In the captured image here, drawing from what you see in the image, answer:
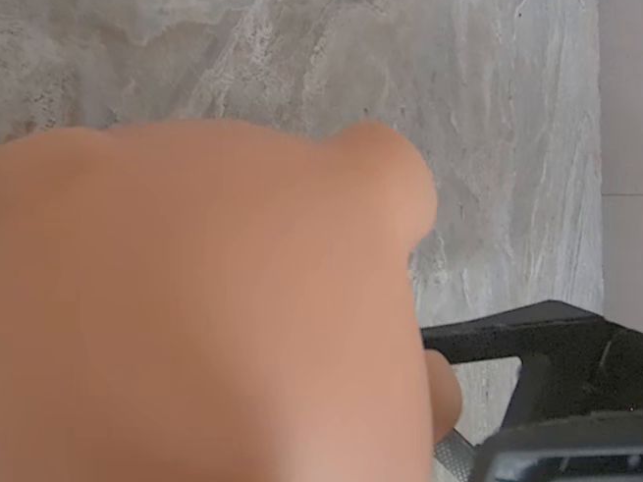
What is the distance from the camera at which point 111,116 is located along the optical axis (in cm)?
18.7

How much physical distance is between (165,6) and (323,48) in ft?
0.303

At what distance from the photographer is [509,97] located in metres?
0.471

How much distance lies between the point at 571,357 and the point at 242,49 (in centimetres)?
14.2

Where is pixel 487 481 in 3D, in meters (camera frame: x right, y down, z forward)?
(0.032, 0.045, 0.149)

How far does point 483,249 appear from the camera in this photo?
0.438 m

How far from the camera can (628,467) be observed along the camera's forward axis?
15.5 cm

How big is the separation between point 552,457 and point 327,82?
175 millimetres

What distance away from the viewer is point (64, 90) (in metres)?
0.172

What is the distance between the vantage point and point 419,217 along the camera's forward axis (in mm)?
129

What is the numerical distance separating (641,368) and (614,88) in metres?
0.578

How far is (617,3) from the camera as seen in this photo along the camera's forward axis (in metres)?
0.708

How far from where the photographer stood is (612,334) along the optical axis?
21.8cm

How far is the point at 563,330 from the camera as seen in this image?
0.217 m

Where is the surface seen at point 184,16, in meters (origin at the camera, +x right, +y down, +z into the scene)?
(-0.047, -0.070, 0.209)

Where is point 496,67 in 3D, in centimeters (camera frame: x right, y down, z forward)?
(11.0, -10.8, 44.8)
